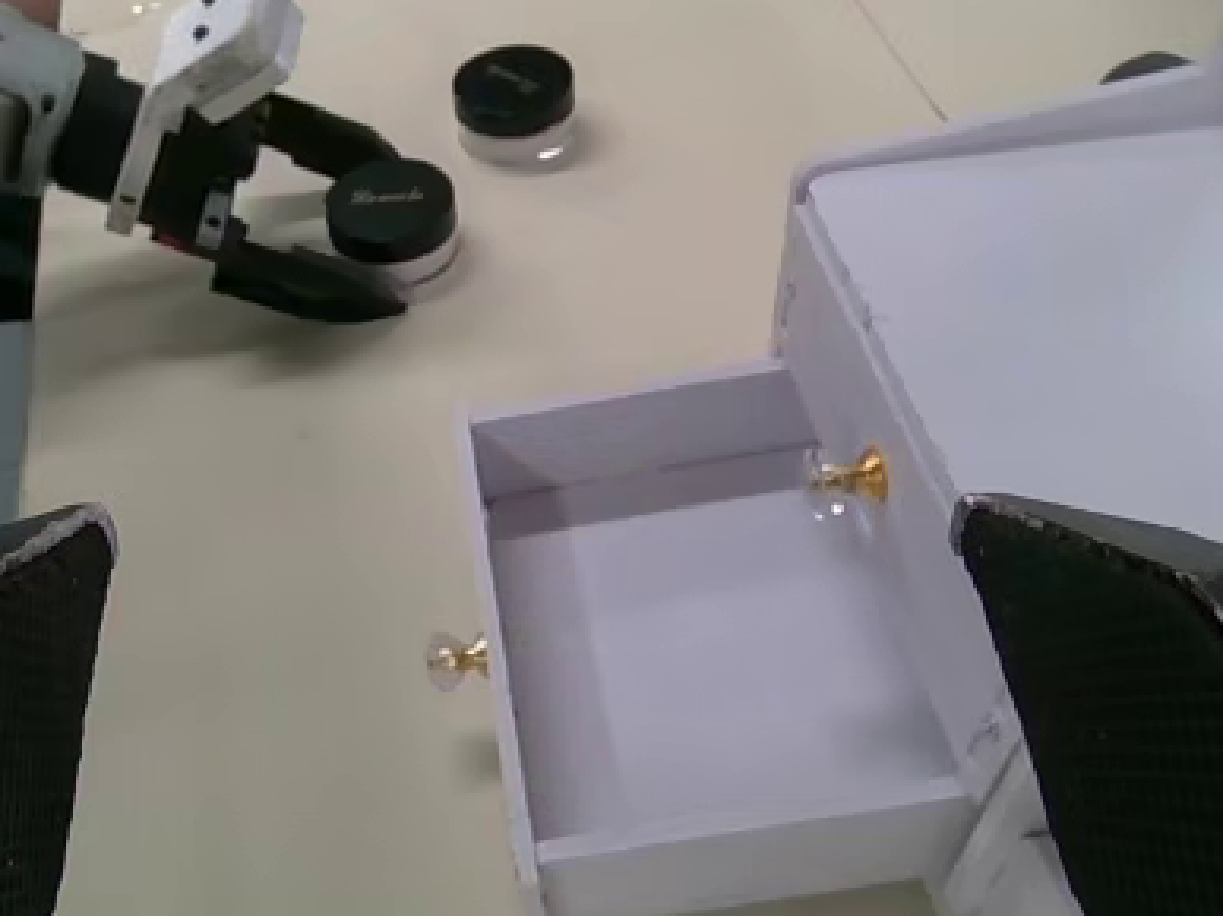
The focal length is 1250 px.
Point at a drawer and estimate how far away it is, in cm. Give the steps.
Position in the image: (718, 731)
Edge pixels: (678, 387), (754, 903)
Span in the image = sqrt((754 - 678)^2 + (903 - 387)^2) = 522 px
Actual span ≈ 14.8 cm
Depth = focal length * actual span / span in the image = 1250 * 14.8 / 522 = 35.4 cm
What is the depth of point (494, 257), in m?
0.529
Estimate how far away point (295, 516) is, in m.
0.447
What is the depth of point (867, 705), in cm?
35.2
